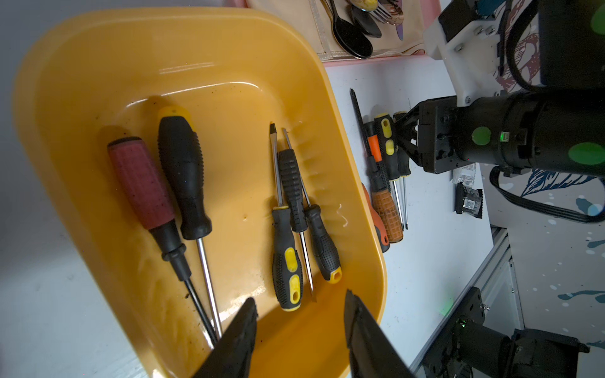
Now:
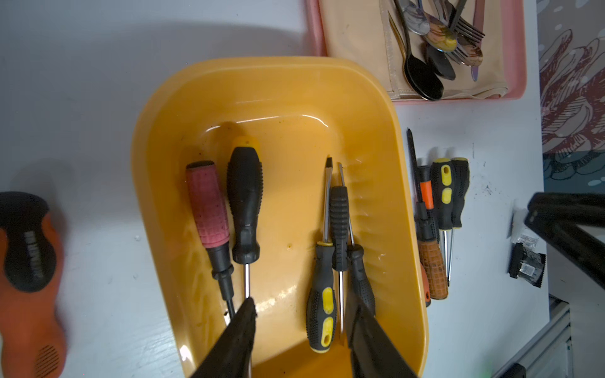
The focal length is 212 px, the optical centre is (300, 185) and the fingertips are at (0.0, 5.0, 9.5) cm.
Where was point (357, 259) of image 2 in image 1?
[315, 217]
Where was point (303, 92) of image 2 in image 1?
[228, 54]
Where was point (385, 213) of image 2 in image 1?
[330, 168]
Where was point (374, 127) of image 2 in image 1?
[306, 84]
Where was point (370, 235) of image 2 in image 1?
[323, 192]
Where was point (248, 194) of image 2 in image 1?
[185, 165]
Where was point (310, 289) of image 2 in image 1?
[273, 254]
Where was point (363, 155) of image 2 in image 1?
[302, 115]
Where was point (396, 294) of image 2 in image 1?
[356, 243]
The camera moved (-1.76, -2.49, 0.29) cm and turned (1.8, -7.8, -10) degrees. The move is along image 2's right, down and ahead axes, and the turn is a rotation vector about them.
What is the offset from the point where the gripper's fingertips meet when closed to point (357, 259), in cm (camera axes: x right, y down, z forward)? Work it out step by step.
In image 1: (315, 217)
Lens distortion: small, but non-square pixels can throw off triangulation
Depth by eye ~ 19.9 cm
Right of the camera ~ 5.3 cm
Down from the camera ~ 6.5 cm
Offset = (right, down, depth) - fingertips = (5.3, 6.5, 19.9) - (0.0, 5.0, 9.5) = (5.3, 1.5, 10.4) cm
Between the fingers? no
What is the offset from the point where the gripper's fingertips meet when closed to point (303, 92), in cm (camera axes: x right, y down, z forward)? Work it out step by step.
In image 1: (228, 54)
Lens distortion: small
With the camera's turn undone = (228, 54) rotated by (-1.8, 7.8, 10) degrees = (282, 59)
Disparity in y = 59 - 92 = -33 px
Pixels from centre = 59 - 185 = -126 px
Depth = (focal length * move down - pixels from centre * move ahead) / disparity = (212 * (-2.49) - (-126) * 0.29) / (-33) = (-527.88 - (-36.54)) / (-33) = -491.34 / (-33) = 14.9 cm
Right of the camera ~ 0.2 cm
Down from the camera ~ -6.1 cm
Offset = (right, down, depth) - fingertips = (0.2, -6.1, 14.9) - (0.0, 5.0, 9.5) = (0.2, -11.1, 5.4) cm
Between the fingers? no
